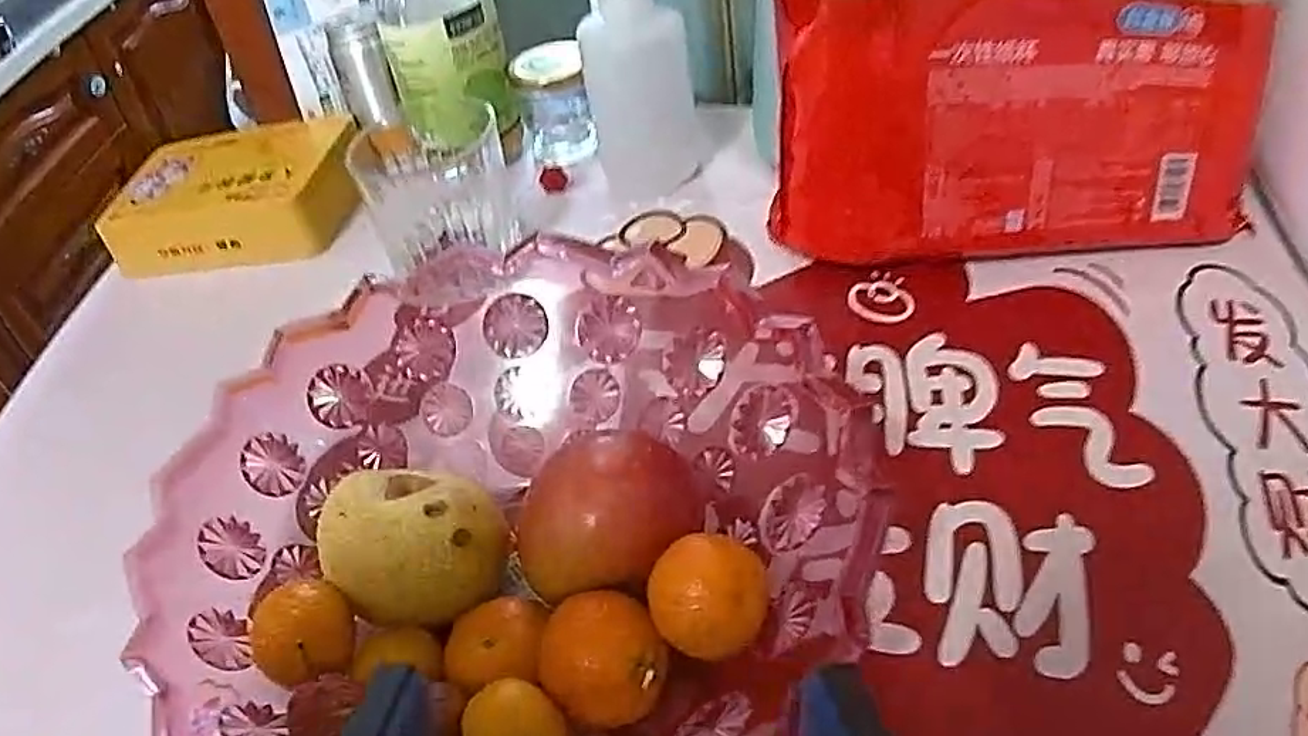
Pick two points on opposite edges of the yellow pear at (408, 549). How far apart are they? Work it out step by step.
True size: about 7.1 cm
Endpoints: (316, 546), (508, 553)
Size in the image = sqrt((508 - 316)^2 + (553 - 546)^2) = 192 px
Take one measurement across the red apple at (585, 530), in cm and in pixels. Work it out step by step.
True size: about 6.6 cm
Endpoints: (531, 584), (669, 449)
Size in the image = sqrt((669 - 531)^2 + (584 - 449)^2) = 193 px
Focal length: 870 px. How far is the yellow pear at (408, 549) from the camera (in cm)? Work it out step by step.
Depth = focal length * true size / size in the image = 870 * 7.1 / 192 = 32.2 cm
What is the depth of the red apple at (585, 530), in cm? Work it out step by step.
Depth = focal length * true size / size in the image = 870 * 6.6 / 193 = 29.8 cm
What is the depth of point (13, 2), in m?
1.055
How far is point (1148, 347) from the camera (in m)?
0.375
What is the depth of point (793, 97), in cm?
38.0
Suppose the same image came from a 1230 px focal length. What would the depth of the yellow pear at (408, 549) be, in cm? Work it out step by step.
Depth = focal length * true size / size in the image = 1230 * 7.1 / 192 = 45.5 cm
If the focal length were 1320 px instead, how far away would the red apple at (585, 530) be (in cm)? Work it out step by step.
Depth = focal length * true size / size in the image = 1320 * 6.6 / 193 = 45.1 cm
